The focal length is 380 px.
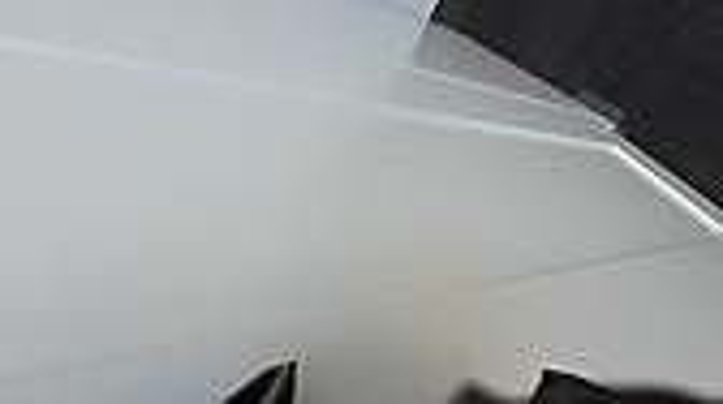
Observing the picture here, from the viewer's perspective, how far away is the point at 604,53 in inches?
30.76

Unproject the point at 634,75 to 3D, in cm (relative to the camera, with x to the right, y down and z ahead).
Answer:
(56.0, -25.7, 73.6)

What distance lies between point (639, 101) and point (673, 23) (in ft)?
0.47

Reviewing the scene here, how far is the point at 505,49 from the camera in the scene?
97.0cm

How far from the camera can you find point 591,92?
79.9 centimetres

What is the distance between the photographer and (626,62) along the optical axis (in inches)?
29.52

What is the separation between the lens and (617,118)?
75.4 centimetres

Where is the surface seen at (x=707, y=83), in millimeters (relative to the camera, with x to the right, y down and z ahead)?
(621, -212, 648)

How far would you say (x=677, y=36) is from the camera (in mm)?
685

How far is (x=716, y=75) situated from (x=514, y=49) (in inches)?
16.31

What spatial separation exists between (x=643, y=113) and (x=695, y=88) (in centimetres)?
8.2

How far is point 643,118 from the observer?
2.368 feet

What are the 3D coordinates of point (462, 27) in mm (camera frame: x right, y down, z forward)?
(323, -516, 1087)

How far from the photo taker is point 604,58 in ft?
2.56

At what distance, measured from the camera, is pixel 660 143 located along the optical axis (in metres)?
0.70
